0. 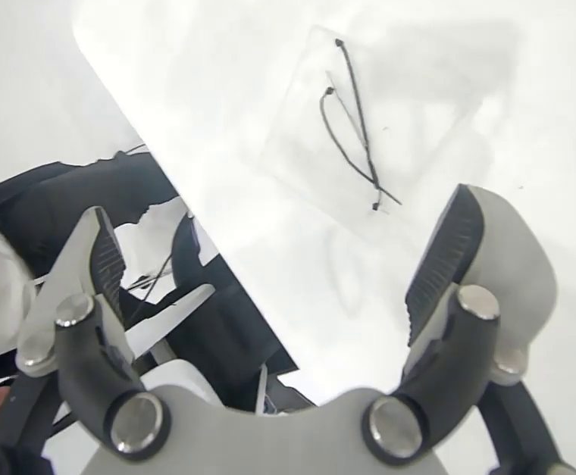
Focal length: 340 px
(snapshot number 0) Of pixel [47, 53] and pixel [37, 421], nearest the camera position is pixel [37, 421].
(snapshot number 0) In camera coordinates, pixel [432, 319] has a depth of 0.084 meters.
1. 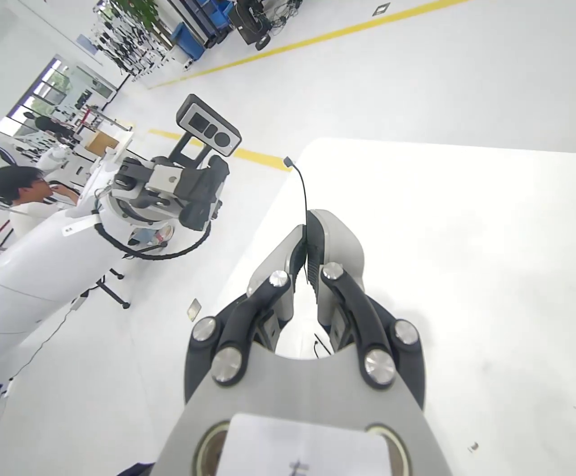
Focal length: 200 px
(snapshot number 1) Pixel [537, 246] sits 0.252 meters from the camera.
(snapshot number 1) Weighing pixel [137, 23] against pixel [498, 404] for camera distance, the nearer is pixel [498, 404].
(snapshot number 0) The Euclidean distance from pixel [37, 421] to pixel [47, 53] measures 1.928 meters.
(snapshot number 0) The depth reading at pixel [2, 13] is 1.456 meters.
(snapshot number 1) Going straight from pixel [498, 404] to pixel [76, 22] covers 7.873 meters.
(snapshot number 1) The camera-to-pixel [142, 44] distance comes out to 4.446 meters.
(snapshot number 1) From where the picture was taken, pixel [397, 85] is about 1.411 meters away.
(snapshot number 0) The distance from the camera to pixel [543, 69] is 0.156 meters.
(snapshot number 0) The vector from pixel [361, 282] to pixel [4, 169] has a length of 2.519 meters.
